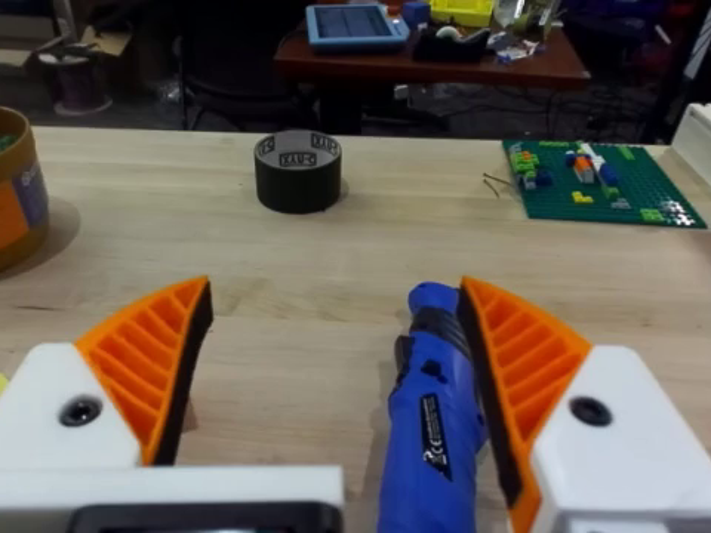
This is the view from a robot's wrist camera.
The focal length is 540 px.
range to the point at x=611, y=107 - 304.1 centimetres
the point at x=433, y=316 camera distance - 36.0 centimetres
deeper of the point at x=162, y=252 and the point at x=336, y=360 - the point at x=162, y=252
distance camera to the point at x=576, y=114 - 295.7 centimetres
